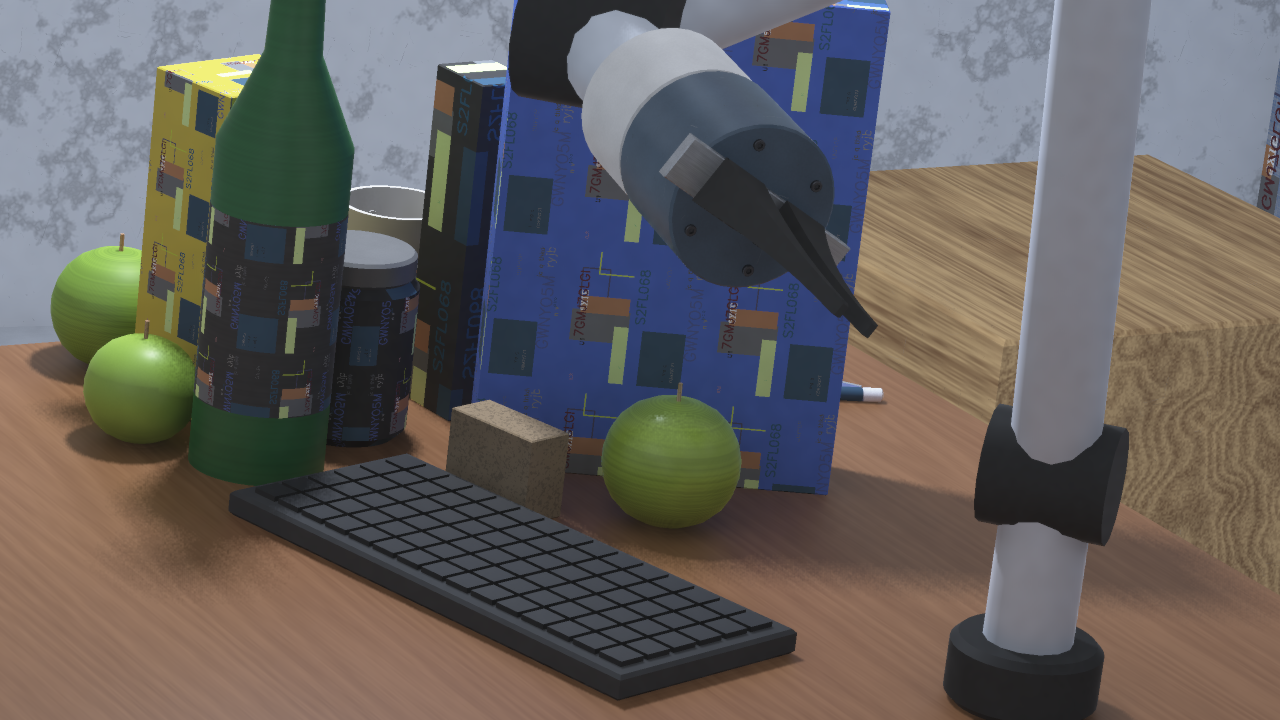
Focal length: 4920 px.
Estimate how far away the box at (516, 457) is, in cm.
280.0
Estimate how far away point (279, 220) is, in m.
2.66
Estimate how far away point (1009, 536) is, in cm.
248.6
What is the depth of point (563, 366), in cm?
276.3
